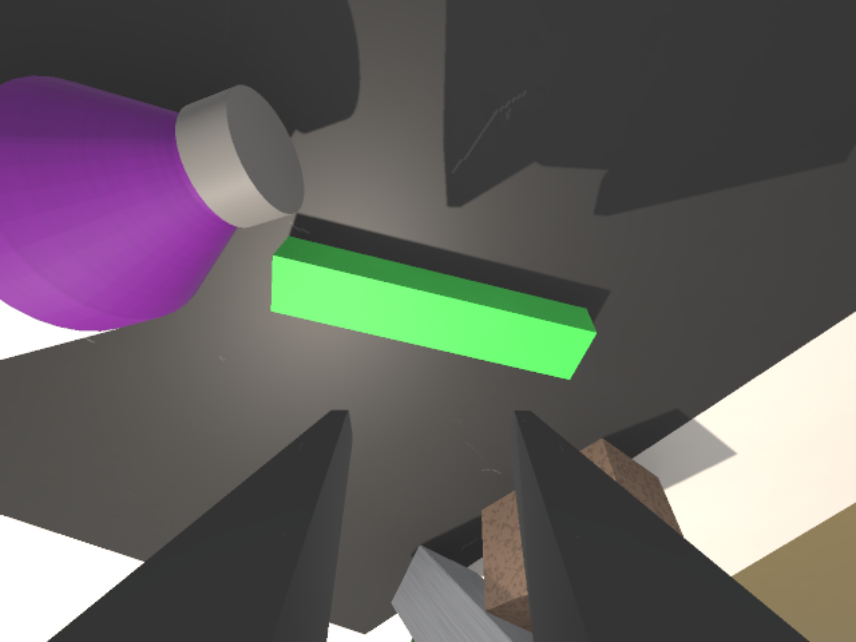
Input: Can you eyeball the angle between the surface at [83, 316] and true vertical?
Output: Roughly 54°
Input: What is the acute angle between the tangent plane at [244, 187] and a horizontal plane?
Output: Roughly 14°
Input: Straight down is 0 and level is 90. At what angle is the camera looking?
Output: Roughly 35°
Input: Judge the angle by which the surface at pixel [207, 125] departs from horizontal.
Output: Roughly 42°
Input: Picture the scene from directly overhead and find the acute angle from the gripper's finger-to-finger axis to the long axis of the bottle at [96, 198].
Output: Roughly 18°
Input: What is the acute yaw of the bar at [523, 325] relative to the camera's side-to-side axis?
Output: Roughly 13°
